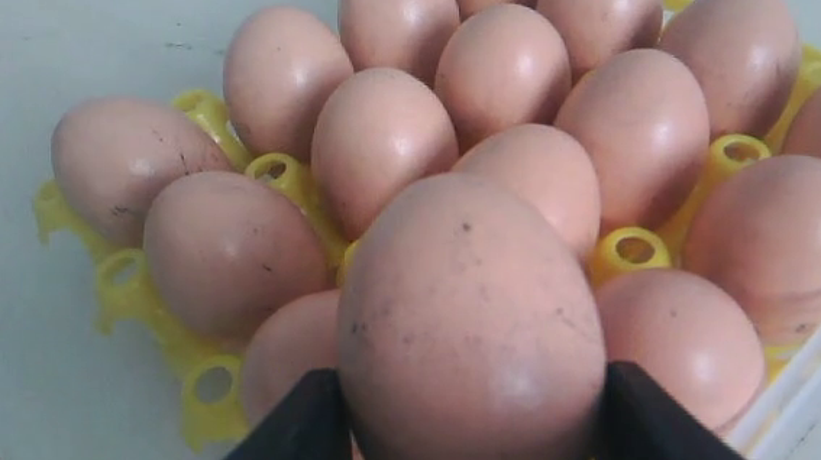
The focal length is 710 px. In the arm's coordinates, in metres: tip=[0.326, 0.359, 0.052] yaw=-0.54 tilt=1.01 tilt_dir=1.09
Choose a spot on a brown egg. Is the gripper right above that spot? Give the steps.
Brown egg: pixel (471, 349)
Spot straight below the gripper: (470, 420)
Error right in the image ~ 0.002 m
Error up in the image ~ -0.002 m
Image right, in the arm's axes = (cos(yaw), sin(yaw)) = (cos(-0.54), sin(-0.54)) = (0.858, -0.514)
Image up, in the arm's axes = (-sin(yaw), cos(yaw)) = (0.514, 0.858)
Move = error right * image right + error up * image up = 0.002 * (0.858, -0.514) + (-0.002) * (0.514, 0.858) = (0.001, -0.003) m
Goal = tip + move = (0.326, 0.359) + (0.001, -0.003) = (0.327, 0.356) m
Length of the move = sqrt(0.001**2 + (-0.003)**2) = 0.003 m
Lined up (within 0.02 m)? 0.003 < 0.02, so yes
